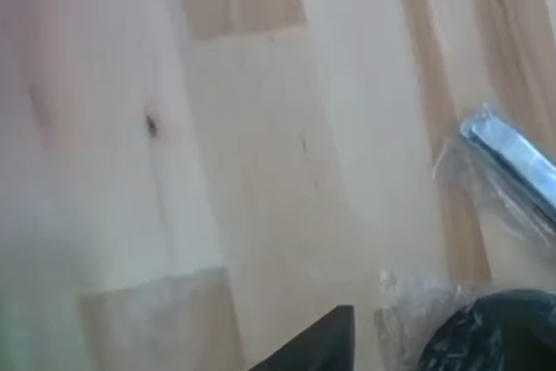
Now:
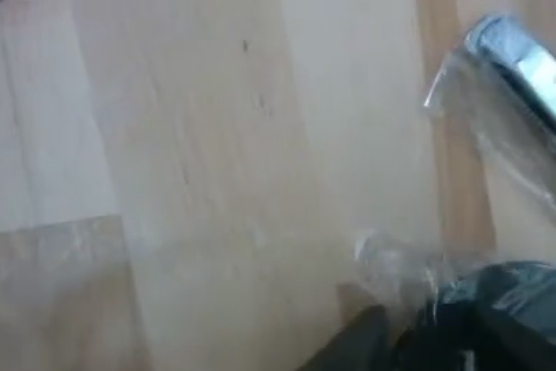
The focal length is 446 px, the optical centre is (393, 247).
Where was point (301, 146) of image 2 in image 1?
[345, 214]
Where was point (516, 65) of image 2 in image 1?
[498, 146]
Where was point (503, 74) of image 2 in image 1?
[489, 153]
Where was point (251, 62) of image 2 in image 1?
[309, 158]
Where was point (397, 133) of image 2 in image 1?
[413, 200]
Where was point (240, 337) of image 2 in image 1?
hidden
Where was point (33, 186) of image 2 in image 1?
[171, 252]
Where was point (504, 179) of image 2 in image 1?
[495, 228]
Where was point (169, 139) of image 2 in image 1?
[256, 215]
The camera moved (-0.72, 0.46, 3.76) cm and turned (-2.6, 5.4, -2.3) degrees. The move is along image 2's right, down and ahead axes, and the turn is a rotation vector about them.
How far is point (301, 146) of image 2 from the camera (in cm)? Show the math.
Same point in image 1: (345, 214)
Lens distortion: small
With the camera's turn undone = (345, 214) rotated by (2.6, -5.4, 2.3) degrees = (303, 190)
Shift in y = 190 - 146 = 44 px
Pixels from centre = 190 - 247 = -57 px
Depth = (focal length · move down - pixels from centre · move ahead) / shift = (446 · 0.46 - (-57) · 3.76) / 44 = (205.16 - (-214.32)) / 44 = 419.48 / 44 = 9.5 cm
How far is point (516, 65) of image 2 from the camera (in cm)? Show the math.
Same point in image 1: (498, 146)
Lens distortion: small
With the camera's turn undone = (498, 146) rotated by (2.6, -5.4, 2.3) degrees = (460, 130)
Shift in y = 130 - 65 = 65 px
Pixels from centre = 130 - 247 = -117 px
Depth = (focal length · move down - pixels from centre · move ahead) / shift = (446 · 0.46 - (-117) · 3.76) / 65 = (205.16 - (-439.92)) / 65 = 645.08 / 65 = 9.9 cm
